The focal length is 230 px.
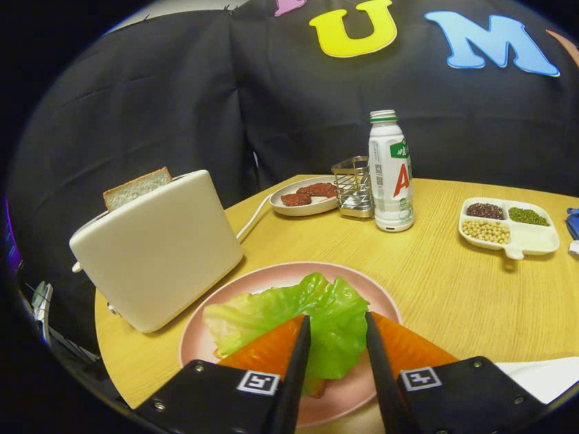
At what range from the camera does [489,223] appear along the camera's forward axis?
226 mm

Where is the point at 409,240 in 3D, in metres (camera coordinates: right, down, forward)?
(0.173, 0.038, 0.292)

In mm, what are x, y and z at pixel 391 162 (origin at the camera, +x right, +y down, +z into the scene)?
(131, -86, 270)

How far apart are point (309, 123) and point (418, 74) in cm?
41.1

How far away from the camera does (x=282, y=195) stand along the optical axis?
550 mm

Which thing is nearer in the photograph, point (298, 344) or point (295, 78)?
point (298, 344)

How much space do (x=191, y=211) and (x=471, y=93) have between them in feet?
2.190

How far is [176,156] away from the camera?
80.8 cm

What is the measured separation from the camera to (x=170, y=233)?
244 mm

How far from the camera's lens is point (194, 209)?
0.271m

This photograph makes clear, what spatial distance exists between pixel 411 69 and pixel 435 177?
369 mm

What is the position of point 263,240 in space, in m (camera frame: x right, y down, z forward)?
(-0.049, 0.049, 0.412)

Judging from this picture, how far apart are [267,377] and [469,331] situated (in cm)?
17.9

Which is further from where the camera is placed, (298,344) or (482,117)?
(482,117)

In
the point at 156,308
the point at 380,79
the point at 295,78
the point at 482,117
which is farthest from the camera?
the point at 295,78

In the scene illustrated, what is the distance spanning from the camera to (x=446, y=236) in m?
0.266

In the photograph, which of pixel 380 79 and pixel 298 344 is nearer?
pixel 298 344

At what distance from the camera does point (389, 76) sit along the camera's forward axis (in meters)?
0.472

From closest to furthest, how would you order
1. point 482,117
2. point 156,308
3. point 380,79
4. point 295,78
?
point 156,308
point 482,117
point 380,79
point 295,78

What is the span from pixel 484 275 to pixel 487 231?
8.3 cm

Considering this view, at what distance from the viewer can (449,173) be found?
49.2 centimetres

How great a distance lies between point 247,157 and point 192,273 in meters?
0.837

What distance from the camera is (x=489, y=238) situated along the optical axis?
0.204m
